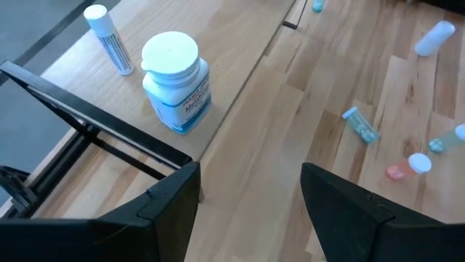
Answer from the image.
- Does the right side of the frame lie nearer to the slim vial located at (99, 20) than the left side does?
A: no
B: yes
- A
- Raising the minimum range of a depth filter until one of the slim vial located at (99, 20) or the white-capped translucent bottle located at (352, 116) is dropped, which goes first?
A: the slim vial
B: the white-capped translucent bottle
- A
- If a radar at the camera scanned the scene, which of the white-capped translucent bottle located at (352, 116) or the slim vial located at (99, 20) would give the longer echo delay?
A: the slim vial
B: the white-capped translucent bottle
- B
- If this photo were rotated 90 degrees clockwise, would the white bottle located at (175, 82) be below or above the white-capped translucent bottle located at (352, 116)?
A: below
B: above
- B
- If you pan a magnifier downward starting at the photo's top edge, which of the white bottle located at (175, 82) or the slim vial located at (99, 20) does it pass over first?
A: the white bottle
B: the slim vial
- B
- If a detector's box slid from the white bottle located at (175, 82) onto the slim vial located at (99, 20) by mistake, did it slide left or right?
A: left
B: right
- A
